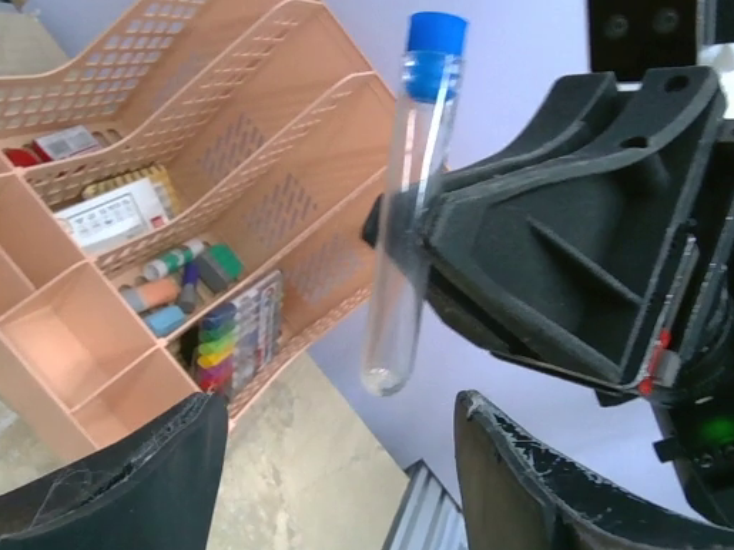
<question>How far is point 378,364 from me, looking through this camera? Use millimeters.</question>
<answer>136</answer>
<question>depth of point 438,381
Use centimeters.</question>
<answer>72.7</answer>
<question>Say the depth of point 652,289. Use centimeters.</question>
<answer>17.3</answer>
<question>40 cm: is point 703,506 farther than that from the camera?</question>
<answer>No</answer>
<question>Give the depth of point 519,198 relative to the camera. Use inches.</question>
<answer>6.0</answer>
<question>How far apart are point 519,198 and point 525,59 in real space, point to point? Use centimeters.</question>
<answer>48.5</answer>
